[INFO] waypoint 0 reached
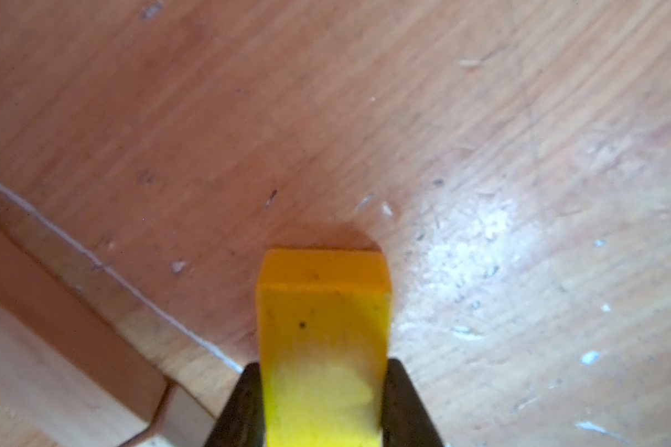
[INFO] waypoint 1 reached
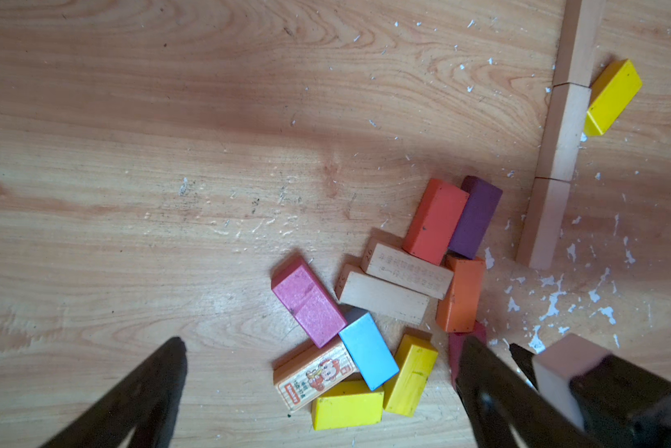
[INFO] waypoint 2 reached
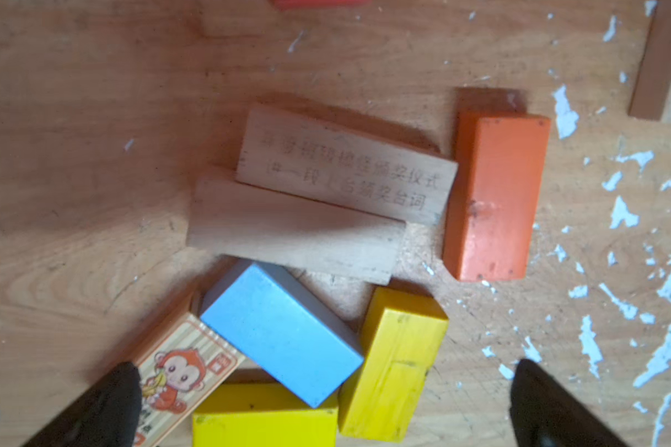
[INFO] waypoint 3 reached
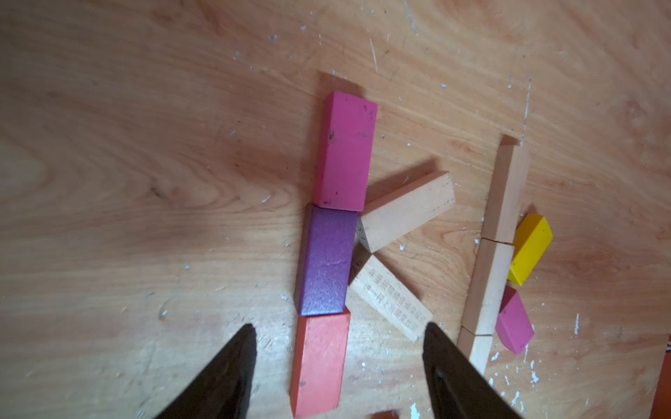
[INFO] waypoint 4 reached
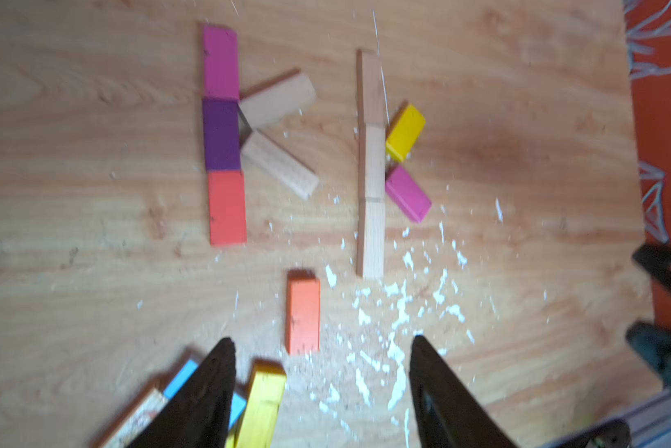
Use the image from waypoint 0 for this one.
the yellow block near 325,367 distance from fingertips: 0.6 inches
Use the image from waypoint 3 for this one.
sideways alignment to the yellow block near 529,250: 6.8 inches to the right
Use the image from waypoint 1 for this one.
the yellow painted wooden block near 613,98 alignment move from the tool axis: 10.2 inches to the right; 2.0 inches up
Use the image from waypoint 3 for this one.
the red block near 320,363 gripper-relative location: 0.5 inches to the left; 2.3 inches down; 0.9 inches forward
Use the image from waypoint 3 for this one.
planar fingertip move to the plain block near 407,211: 1.8 inches to the right; 0.5 inches up
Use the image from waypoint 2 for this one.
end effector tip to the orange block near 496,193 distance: 3.4 inches
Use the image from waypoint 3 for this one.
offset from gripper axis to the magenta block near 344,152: 0.1 inches to the right; 2.0 inches up
